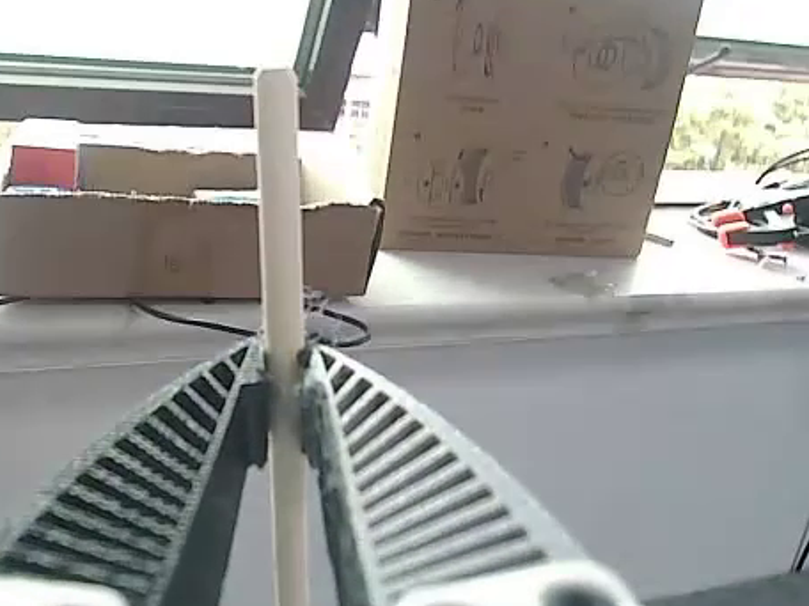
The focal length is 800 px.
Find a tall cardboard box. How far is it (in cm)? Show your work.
Position in the image: (522, 114)
Opposite edges: (379, 87), (674, 119)
Apparent size = √((674 - 379)² + (119 - 87)²) = 297 px
Real size ≈ 19.3 cm
Distance = focal length · real size / apparent size = 800 · 19.3 / 297 = 52.0 cm
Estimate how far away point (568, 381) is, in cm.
51.5
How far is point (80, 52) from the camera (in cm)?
75.3
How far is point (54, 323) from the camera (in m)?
0.367
